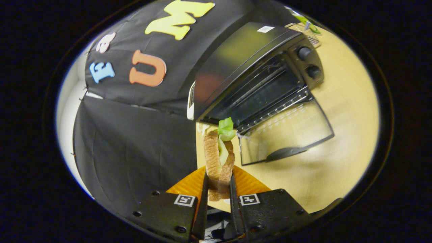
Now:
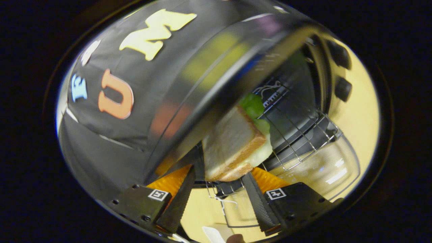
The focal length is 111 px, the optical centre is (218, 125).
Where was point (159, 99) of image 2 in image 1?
[190, 68]
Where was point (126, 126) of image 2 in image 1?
[157, 92]
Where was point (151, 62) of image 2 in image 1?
[180, 41]
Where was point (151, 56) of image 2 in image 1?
[181, 37]
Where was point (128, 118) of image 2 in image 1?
[160, 85]
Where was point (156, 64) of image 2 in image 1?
[185, 43]
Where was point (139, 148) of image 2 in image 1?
[168, 111]
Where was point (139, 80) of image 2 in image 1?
[171, 55]
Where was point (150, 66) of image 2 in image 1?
[180, 44]
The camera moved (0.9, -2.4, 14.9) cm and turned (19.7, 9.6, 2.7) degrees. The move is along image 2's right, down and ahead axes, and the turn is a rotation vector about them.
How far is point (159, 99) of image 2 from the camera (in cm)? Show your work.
In image 1: (190, 68)
Lens distortion: too large to triangulate
Estimated depth ≈ 47.9 cm
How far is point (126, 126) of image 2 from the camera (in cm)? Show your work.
In image 1: (157, 92)
Lens distortion: too large to triangulate
Estimated depth ≈ 54.4 cm
